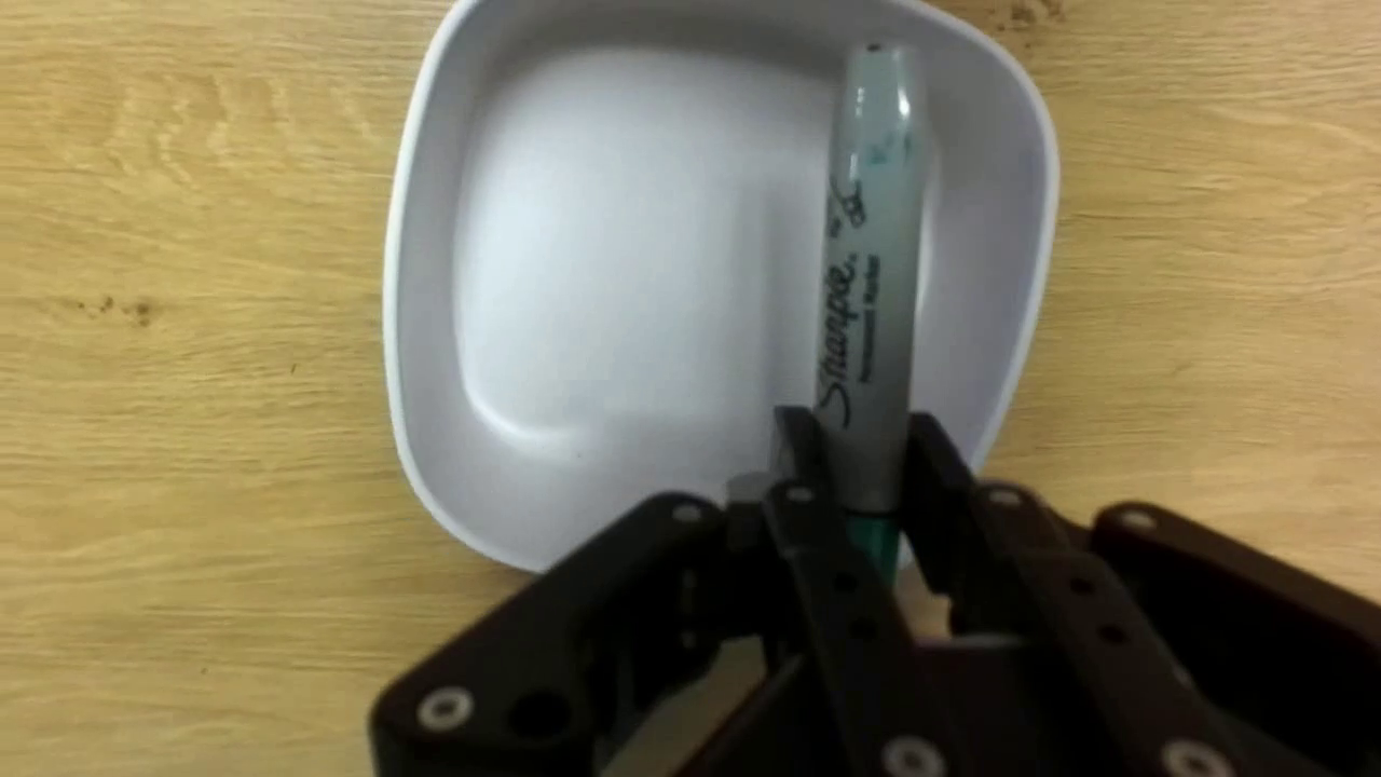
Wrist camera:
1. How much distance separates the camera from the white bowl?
0.272m
